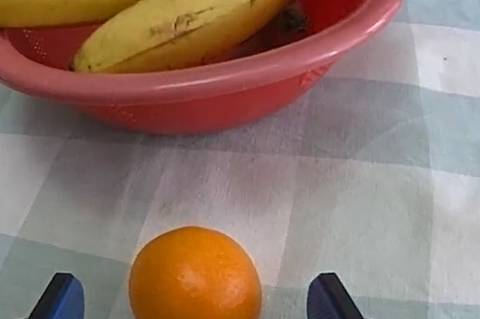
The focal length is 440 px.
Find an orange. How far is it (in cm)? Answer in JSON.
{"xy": [192, 283], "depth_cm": 11.2}
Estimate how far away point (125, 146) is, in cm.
19.0
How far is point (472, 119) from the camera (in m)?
0.165
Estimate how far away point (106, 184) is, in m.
0.179
